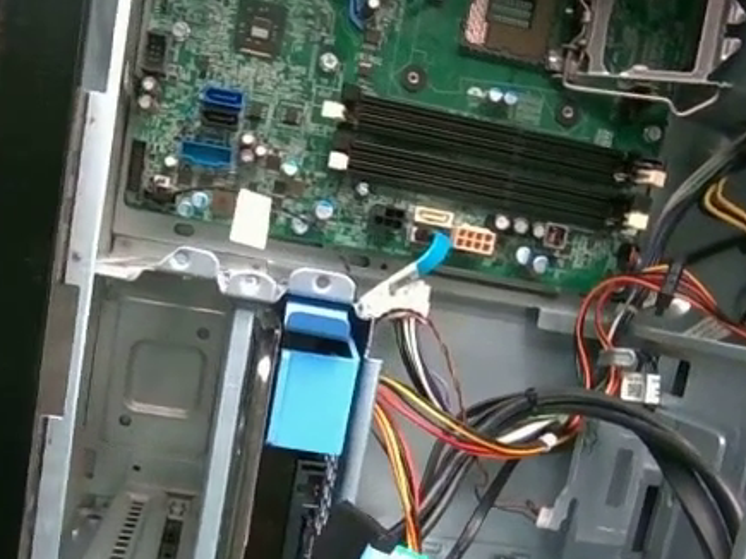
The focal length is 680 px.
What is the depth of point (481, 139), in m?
0.310
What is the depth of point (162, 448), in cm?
33.8
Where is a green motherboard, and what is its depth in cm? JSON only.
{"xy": [436, 30], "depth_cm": 30.7}
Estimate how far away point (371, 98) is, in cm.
30.3
